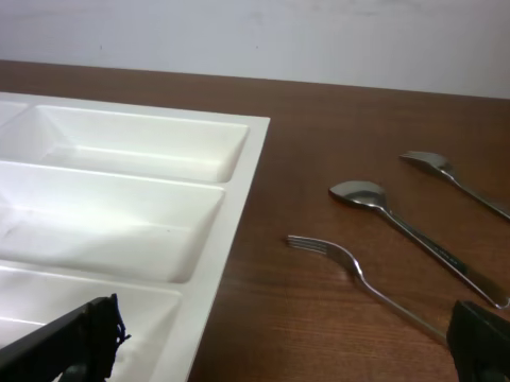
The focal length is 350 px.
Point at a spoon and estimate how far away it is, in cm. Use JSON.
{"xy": [361, 194], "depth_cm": 35.1}
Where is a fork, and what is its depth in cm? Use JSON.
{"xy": [431, 162], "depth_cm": 40.0}
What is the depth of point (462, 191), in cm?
37.9
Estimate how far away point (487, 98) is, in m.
0.573
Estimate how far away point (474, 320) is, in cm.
8.2
